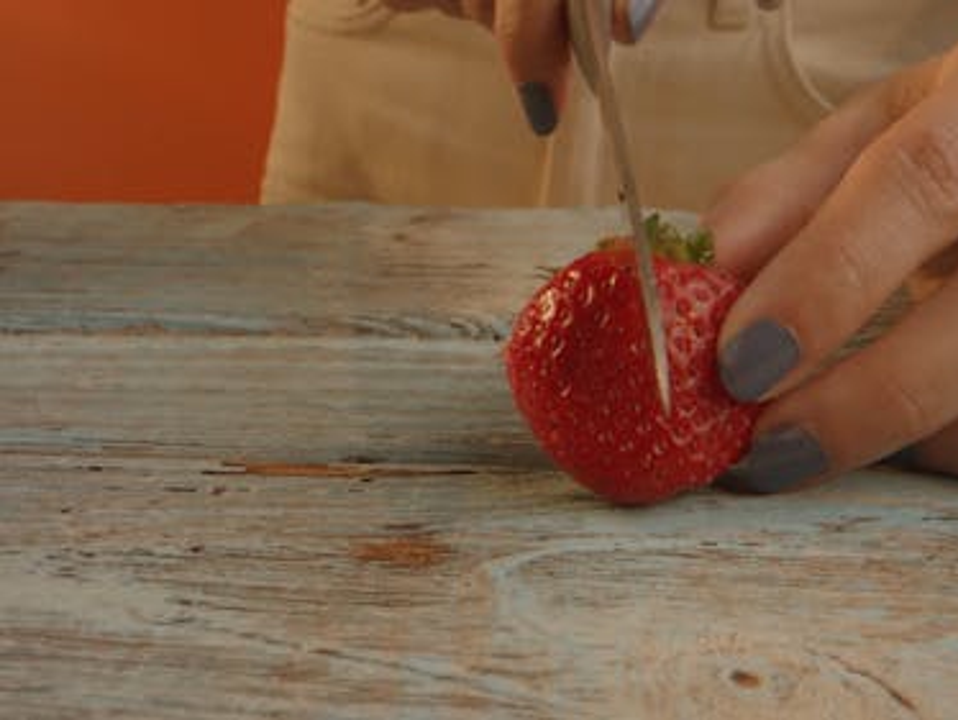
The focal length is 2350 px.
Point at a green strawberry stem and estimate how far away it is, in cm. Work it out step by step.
Pixel: (672, 242)
Opposite edges: (600, 242), (713, 247)
Span in pixels = √((713 − 600)² + (247 − 242)²) = 113 px
Actual span ≈ 1.8 cm
Distance = focal length × actual span / span in pixels = 2350 × 1.8 / 113 = 37.4 cm
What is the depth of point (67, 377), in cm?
40.0
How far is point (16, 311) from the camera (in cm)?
43.3
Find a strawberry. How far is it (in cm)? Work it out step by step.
Pixel: (616, 370)
Opposite edges: (616, 239), (644, 503)
Span in pixels = √((644 − 616)² + (503 − 239)²) = 265 px
Actual span ≈ 4.0 cm
Distance = focal length × actual span / span in pixels = 2350 × 4.0 / 265 = 35.5 cm
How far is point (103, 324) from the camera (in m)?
0.428
